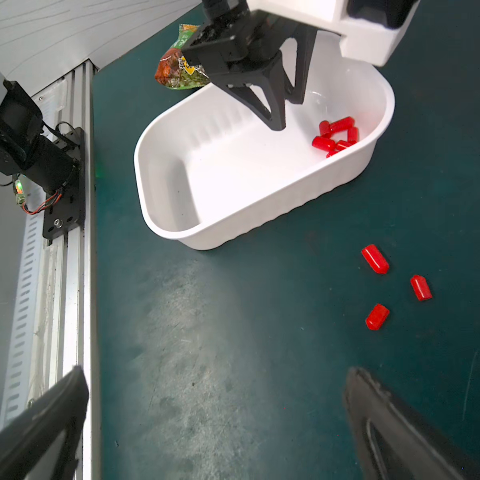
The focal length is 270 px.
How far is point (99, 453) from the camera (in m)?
0.26
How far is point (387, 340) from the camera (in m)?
0.22
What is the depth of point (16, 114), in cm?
34.0
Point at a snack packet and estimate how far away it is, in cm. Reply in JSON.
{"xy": [179, 75], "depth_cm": 40.8}
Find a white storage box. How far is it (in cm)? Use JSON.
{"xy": [224, 174], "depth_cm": 34.6}
